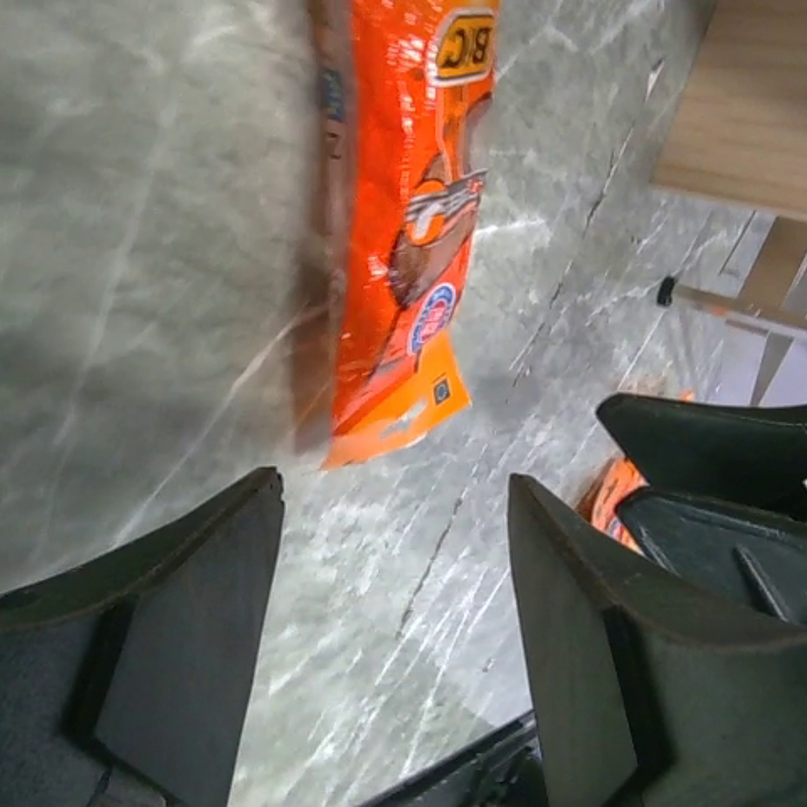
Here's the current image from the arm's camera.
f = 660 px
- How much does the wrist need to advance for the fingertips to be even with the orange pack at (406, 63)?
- The forward distance from the fingertips along the gripper's pointing direction to the orange pack at (406, 63) is 6.4 cm.
